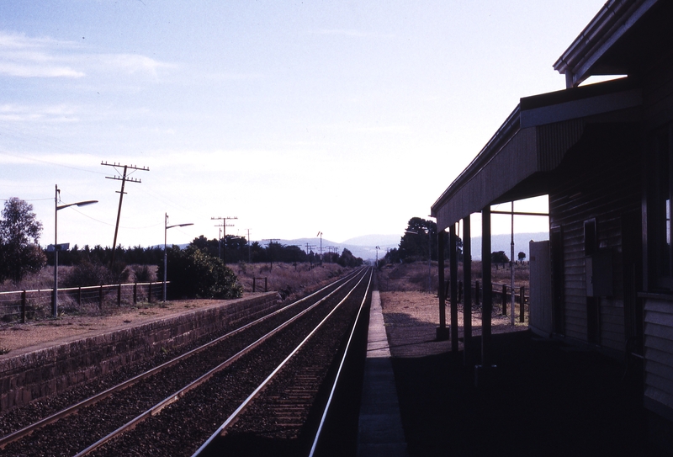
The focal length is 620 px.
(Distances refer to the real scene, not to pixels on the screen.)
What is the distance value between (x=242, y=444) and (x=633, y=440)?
13.5 feet

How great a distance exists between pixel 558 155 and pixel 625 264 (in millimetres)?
4010

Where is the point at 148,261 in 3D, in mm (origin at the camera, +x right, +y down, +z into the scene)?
(-24026, 4192, 79250)

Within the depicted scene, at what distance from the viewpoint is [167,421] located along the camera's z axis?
26.7 feet

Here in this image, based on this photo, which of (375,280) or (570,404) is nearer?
(570,404)

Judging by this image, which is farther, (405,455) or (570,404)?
(570,404)

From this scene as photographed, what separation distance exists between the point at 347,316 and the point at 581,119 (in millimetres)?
19086

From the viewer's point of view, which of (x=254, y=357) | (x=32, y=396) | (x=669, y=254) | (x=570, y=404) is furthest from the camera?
(x=254, y=357)

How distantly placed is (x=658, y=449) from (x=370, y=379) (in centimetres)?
521

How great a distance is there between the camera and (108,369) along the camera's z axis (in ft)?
40.3

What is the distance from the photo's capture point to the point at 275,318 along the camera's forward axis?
968 inches

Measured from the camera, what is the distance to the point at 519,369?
1035 cm

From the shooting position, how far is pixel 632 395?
8.04 meters

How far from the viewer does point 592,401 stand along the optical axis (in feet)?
25.7

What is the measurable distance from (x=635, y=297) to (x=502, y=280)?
36151mm

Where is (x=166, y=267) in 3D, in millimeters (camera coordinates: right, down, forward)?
(-8176, 1857, 29766)

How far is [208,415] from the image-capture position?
8.46 metres

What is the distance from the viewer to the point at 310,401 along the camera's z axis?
9367 millimetres

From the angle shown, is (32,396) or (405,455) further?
(32,396)

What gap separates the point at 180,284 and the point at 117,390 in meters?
23.5

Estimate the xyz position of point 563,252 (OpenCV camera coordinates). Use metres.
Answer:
(4.69, 0.50, 12.84)

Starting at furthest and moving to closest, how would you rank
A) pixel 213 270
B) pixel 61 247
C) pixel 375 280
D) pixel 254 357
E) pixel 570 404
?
1. pixel 375 280
2. pixel 213 270
3. pixel 61 247
4. pixel 254 357
5. pixel 570 404

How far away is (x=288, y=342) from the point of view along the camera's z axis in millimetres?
16875
